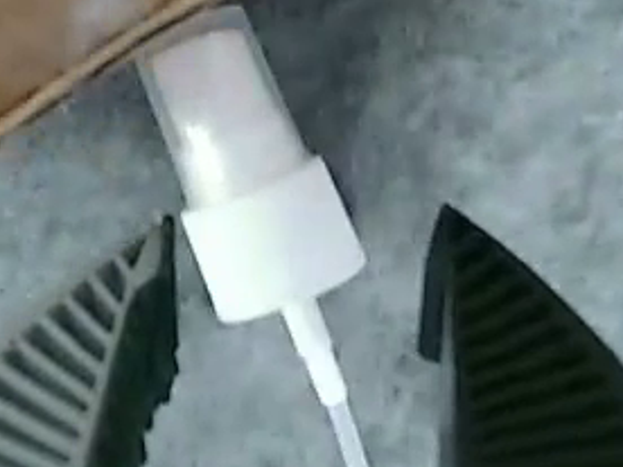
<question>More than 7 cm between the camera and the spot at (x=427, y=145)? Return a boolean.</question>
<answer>true</answer>
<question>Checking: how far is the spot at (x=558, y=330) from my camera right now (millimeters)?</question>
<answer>It's roughly 110 mm from the lens.</answer>
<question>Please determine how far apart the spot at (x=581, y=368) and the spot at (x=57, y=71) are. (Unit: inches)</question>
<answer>Around 3.3 in, point to point.</answer>
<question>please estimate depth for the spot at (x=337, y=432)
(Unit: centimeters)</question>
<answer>Estimated at 15.8 cm.</answer>
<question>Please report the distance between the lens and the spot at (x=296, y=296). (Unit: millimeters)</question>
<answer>Close to 137 mm.</answer>
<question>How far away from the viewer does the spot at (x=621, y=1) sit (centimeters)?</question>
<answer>Approximately 14.4 cm.</answer>
